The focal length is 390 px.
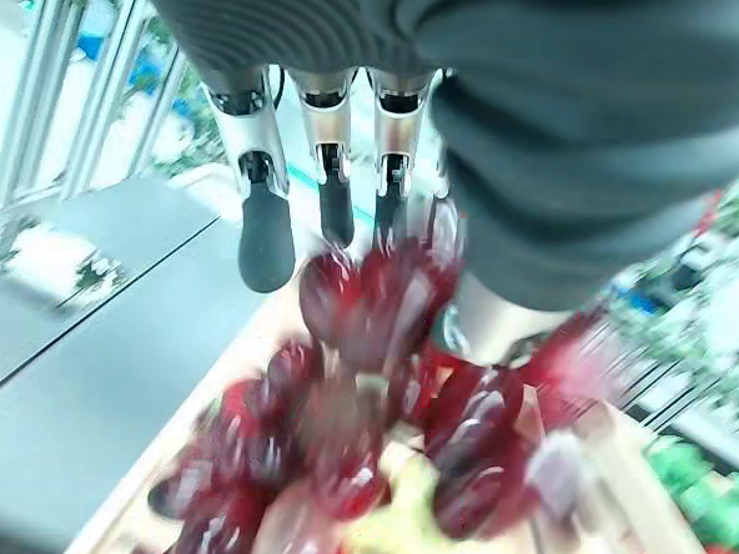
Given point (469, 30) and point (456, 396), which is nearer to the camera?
point (469, 30)

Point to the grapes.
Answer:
(381, 416)

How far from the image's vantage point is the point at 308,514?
0.14 meters

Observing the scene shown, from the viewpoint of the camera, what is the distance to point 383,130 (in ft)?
0.54

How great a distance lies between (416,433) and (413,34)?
0.474ft

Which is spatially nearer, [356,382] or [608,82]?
[608,82]

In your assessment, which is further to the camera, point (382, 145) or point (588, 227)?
point (382, 145)

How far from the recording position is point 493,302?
0.301 ft

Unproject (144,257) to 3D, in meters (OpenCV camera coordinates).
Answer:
(-0.408, -0.033, 0.739)

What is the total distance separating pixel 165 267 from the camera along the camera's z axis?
29.23 inches

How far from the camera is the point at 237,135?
13.7cm

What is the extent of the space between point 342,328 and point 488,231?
0.318ft

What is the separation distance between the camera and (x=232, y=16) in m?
0.08

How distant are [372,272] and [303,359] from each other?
0.05 m

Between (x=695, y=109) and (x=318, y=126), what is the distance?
0.426ft

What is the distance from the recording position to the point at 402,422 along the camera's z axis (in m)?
0.16

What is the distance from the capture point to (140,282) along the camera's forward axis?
684 mm

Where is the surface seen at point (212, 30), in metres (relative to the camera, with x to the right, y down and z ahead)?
(-0.031, -0.048, 0.082)
